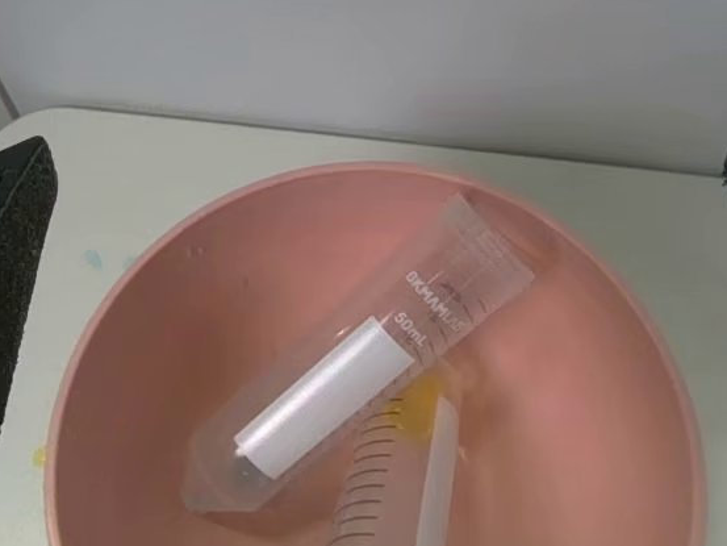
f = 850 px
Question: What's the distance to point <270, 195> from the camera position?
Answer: 0.238 m

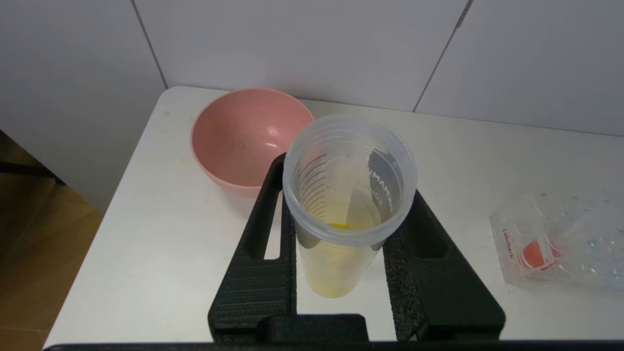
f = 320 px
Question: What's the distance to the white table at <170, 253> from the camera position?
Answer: 0.371 m

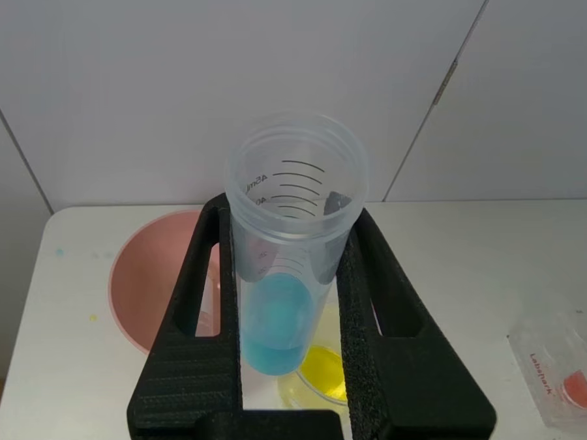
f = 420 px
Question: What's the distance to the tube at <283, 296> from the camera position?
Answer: 0.118 m

